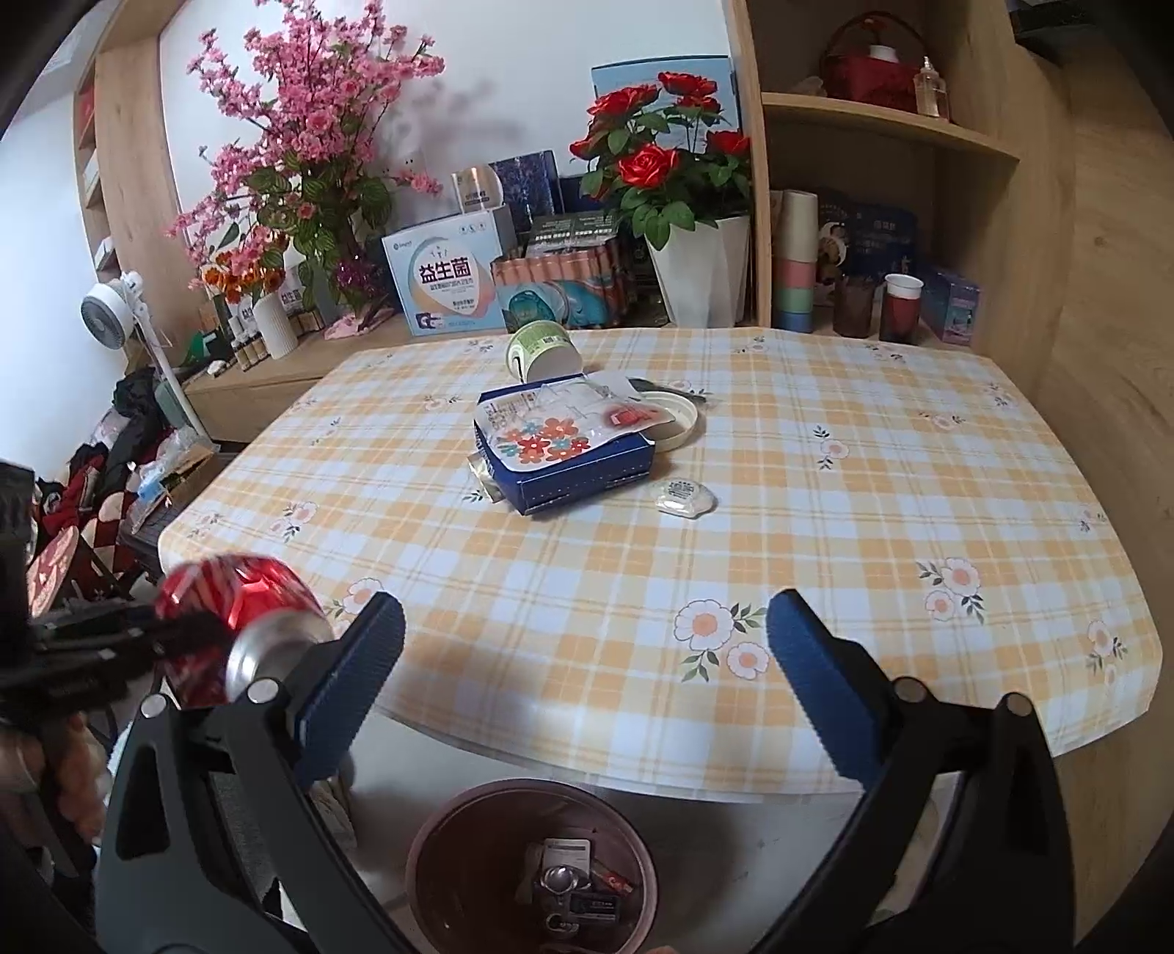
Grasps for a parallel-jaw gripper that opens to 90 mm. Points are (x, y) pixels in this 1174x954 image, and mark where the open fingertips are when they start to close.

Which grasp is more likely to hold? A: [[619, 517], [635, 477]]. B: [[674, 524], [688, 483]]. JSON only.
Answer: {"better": "B", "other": "misses"}

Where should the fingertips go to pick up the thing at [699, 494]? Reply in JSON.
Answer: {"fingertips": [[674, 531], [696, 478]]}

